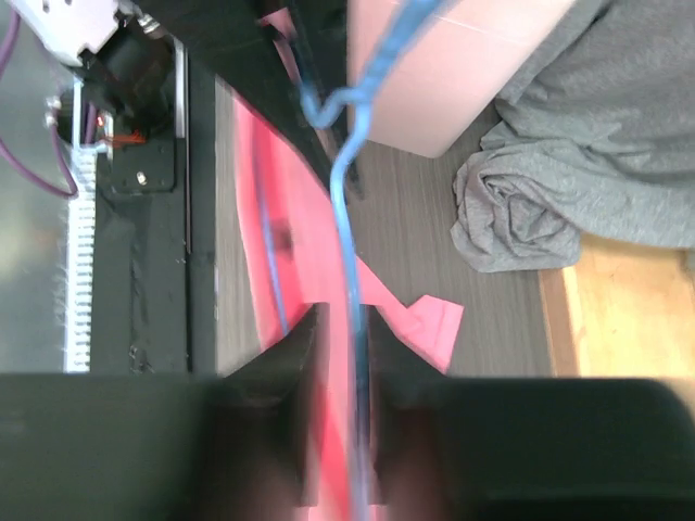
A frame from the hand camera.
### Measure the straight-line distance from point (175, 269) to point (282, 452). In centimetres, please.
47.7 centimetres.

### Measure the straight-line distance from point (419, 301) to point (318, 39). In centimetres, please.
43.4 centimetres.

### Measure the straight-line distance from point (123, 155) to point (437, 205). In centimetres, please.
38.7 centimetres.

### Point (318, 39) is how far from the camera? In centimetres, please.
11.6 centimetres.

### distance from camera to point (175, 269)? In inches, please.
19.4 inches.

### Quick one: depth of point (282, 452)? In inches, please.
2.3 inches.

